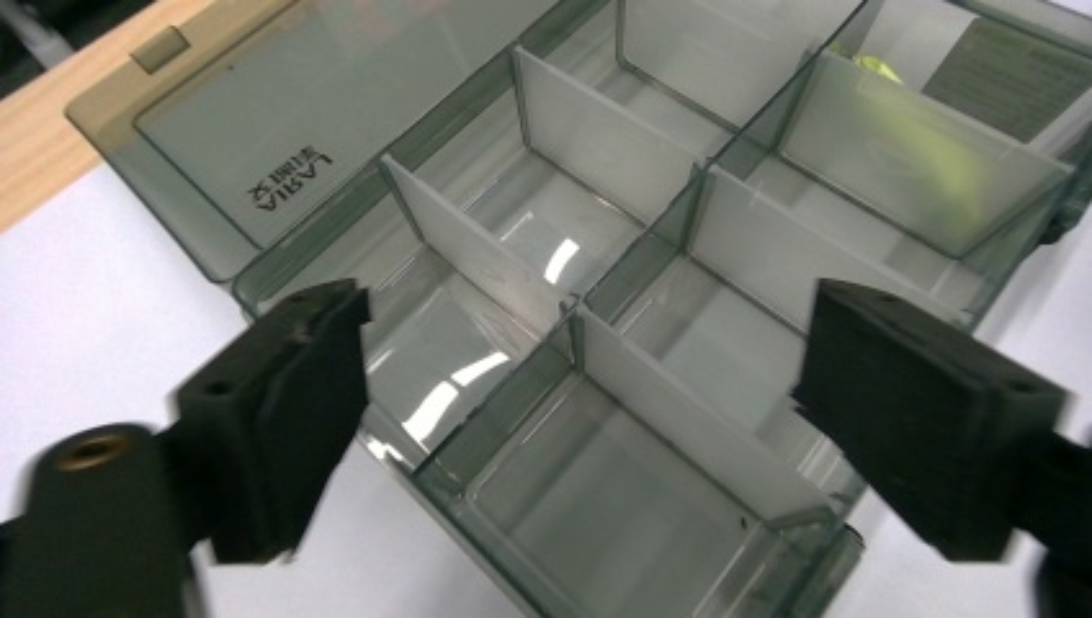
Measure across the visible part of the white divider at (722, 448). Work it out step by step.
Physical size: about 5.9 cm
Edge pixels: (584, 336), (800, 512)
Apparent size = sqrt((800 - 584)^2 + (512 - 336)^2) = 279 px
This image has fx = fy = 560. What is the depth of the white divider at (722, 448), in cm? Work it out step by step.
Distance = focal length * physical size / apparent size = 560 * 5.9 / 279 = 11.8 cm
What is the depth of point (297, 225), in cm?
13.4
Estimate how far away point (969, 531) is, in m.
0.07
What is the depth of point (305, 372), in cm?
7.3
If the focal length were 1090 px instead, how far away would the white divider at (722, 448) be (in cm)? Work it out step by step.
Distance = focal length * physical size / apparent size = 1090 * 5.9 / 279 = 23.1 cm
